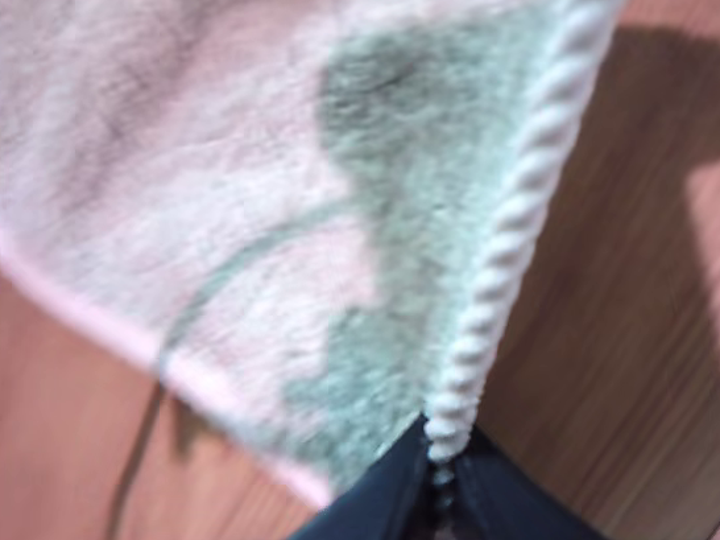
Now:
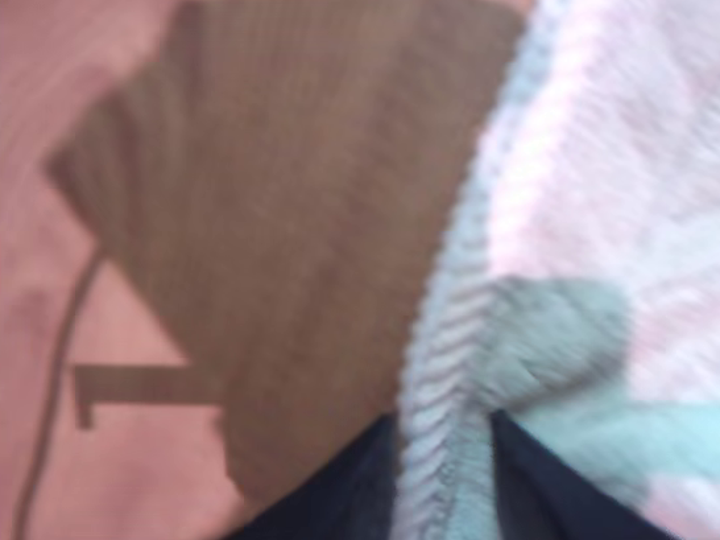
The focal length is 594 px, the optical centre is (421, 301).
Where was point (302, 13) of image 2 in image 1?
out of view
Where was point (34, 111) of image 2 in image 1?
out of view
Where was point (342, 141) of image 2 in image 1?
out of view
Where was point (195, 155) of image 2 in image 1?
out of view
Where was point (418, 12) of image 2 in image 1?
out of view
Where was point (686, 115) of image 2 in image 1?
out of view
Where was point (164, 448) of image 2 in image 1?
out of view
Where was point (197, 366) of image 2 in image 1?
out of view
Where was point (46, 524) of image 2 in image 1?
out of view
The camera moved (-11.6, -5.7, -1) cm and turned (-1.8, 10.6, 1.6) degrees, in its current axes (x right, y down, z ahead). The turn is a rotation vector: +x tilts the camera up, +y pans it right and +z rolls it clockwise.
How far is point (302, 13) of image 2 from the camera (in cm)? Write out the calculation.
Same point in image 1: out of view, so can't triangulate
Depth by eye ≈ 15.0 cm
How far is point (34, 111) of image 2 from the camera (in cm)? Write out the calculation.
Same point in image 1: out of view, so can't triangulate
Depth by eye ≈ 16.1 cm
